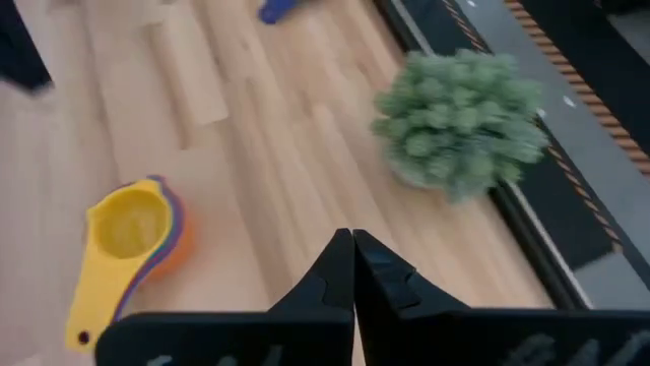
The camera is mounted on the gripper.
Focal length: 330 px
Query: what is the distance from camera to the point at (593, 83) minus the distance to the point at (113, 104)
[A] 185.7 centimetres
[B] 119.0 centimetres
Result: [B] 119.0 centimetres
Query: Which one is less deep in the scene, the point at (484, 19) or the point at (473, 184)?
[A] the point at (484, 19)
[B] the point at (473, 184)
Result: [B] the point at (473, 184)
Query: Checking: how far is the point at (289, 113) from the point at (473, 184)?
[A] 32.8 centimetres
[B] 22.5 centimetres
Result: [B] 22.5 centimetres
Query: closer to camera: the point at (60, 311) or the point at (289, 113)?
[A] the point at (289, 113)
[B] the point at (60, 311)
Result: [B] the point at (60, 311)
Query: How much distance separates the camera from the point at (297, 216)?
[A] 35.9 centimetres
[B] 20.5 centimetres
Result: [A] 35.9 centimetres
Query: Q: distance between the point at (593, 83) and the point at (484, 19)?
[A] 226.8 centimetres
[B] 117.8 centimetres
[C] 61.2 centimetres
[D] 31.8 centimetres
Result: [C] 61.2 centimetres
